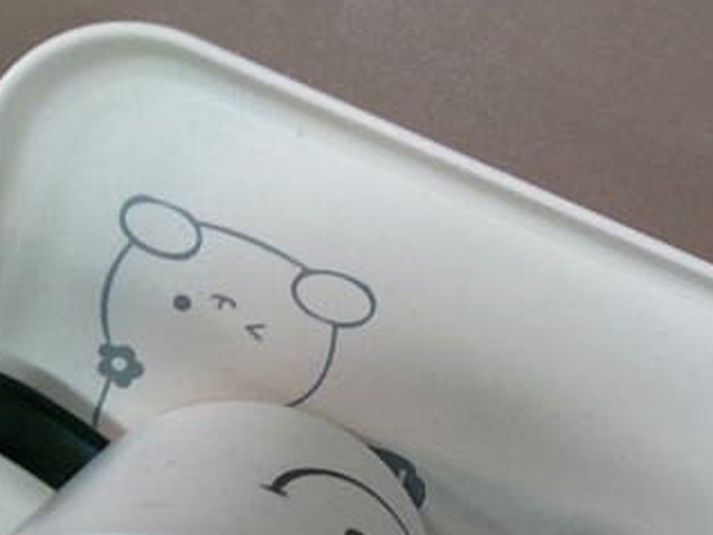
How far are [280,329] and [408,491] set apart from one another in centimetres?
4.9

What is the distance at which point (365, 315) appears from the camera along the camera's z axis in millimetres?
203

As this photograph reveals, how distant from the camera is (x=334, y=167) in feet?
0.66

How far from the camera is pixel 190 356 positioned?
0.21 meters

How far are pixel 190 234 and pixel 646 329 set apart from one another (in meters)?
0.11

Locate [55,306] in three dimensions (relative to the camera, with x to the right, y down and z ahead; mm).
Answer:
(-67, 9, 206)

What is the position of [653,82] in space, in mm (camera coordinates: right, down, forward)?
(68, -42, 194)

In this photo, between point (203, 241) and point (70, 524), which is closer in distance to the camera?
point (70, 524)

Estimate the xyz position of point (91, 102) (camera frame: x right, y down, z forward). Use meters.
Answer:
(-0.056, -0.035, 0.200)

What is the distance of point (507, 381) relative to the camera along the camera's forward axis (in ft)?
0.67

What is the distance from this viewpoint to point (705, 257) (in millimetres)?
198

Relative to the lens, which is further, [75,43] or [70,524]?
[75,43]

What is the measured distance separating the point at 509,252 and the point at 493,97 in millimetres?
35

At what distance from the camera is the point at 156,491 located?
0.468 feet

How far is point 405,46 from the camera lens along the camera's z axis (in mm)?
196

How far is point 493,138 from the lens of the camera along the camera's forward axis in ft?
0.65

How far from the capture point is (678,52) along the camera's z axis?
0.632 ft

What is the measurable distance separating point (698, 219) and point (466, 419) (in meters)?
0.07

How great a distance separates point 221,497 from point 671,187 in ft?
0.40

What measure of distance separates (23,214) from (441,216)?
0.09 metres
